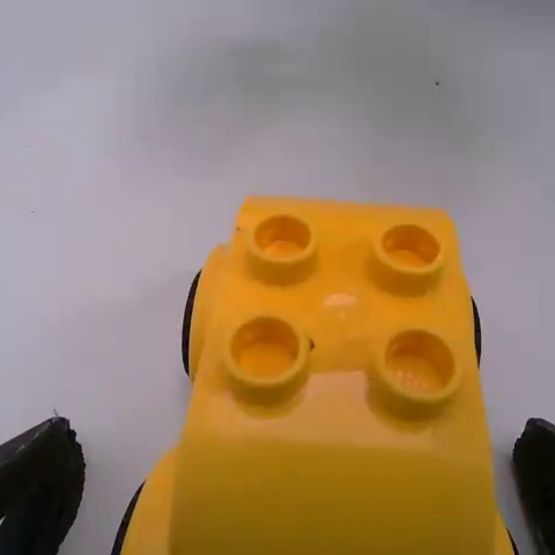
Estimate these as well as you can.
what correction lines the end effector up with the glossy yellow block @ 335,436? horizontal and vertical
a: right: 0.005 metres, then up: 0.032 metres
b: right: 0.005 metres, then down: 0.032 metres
a
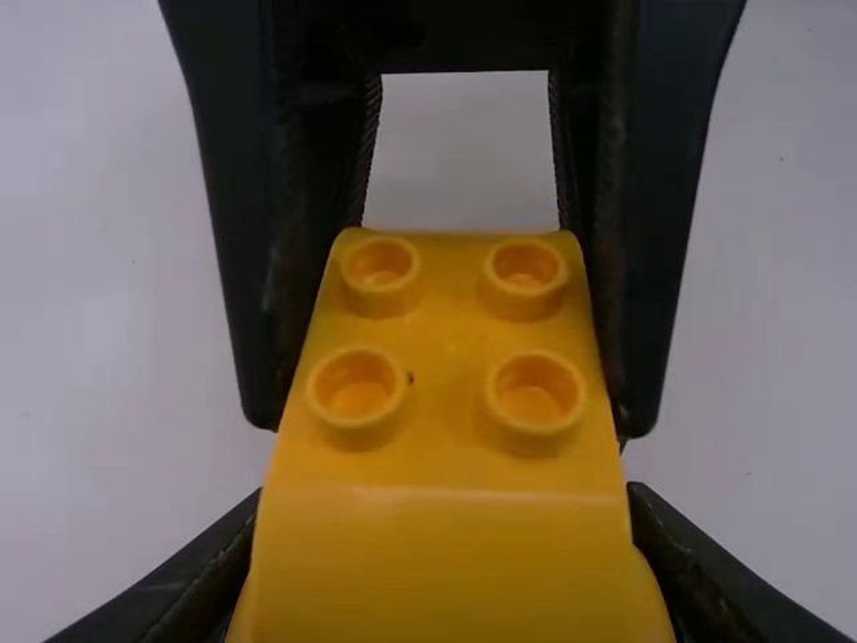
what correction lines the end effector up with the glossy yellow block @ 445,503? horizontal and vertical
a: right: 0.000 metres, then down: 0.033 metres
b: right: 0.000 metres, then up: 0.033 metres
b
